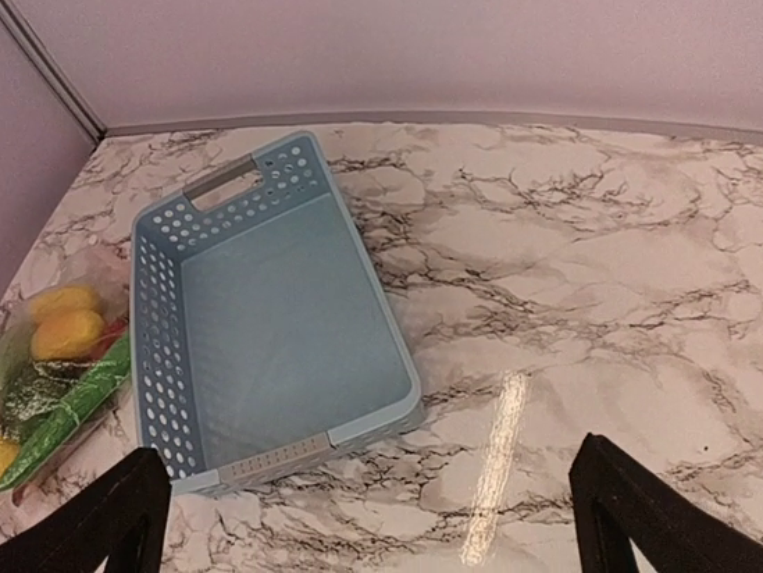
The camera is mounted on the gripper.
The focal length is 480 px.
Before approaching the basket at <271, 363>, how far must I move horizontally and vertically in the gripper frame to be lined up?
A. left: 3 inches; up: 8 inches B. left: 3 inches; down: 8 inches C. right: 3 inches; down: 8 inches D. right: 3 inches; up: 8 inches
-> B
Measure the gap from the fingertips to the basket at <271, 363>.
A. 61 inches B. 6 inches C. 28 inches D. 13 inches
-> D
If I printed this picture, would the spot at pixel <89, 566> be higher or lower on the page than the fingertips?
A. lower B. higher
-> A
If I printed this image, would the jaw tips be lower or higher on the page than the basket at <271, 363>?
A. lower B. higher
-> A
